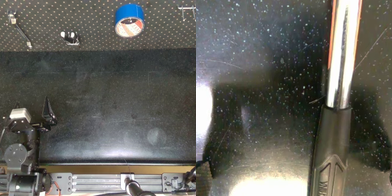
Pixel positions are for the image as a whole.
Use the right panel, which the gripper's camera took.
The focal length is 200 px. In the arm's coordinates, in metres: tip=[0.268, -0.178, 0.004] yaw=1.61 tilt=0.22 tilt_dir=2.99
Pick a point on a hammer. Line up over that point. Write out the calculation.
Hammer: pixel (338, 66)
Going straight down, the gripper lands at: (301, 161)
Error right in the image ≈ 0.015 m
Error up in the image ≈ 0.049 m
Image right, in the arm's axes = (cos(yaw), sin(yaw)) = (cos(1.61), sin(1.61)) = (-0.039, 0.999)
Image up, in the arm's axes = (-sin(yaw), cos(yaw)) = (-0.999, -0.039)
Move = error right · image right + error up · image up = 0.015 · (-0.039, 0.999) + 0.049 · (-0.999, -0.039) = (-0.050, 0.013) m
Target = tip + move = (0.268, -0.178) + (-0.050, 0.013) = (0.218, -0.165) m
Distance to move = √((-0.050)² + 0.013²) = 0.052 m
Lined up to begin with (within 0.02 m)? 0.052 ≥ 0.02, so no
